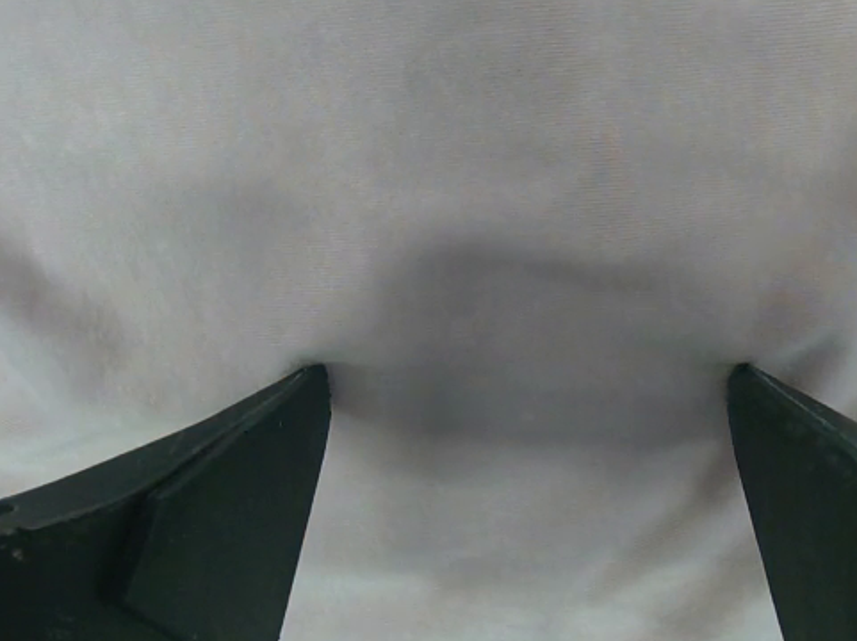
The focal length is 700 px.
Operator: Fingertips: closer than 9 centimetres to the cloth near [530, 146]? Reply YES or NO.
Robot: YES
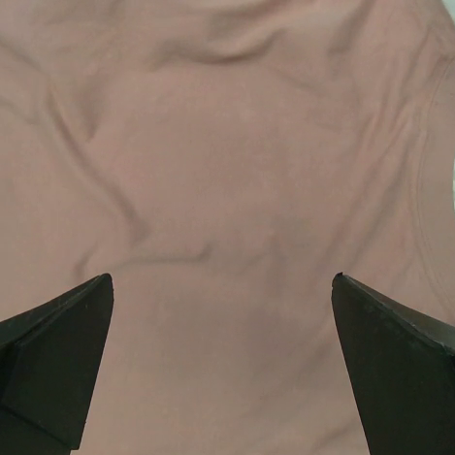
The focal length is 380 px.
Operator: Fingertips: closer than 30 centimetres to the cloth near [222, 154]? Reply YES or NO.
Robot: YES
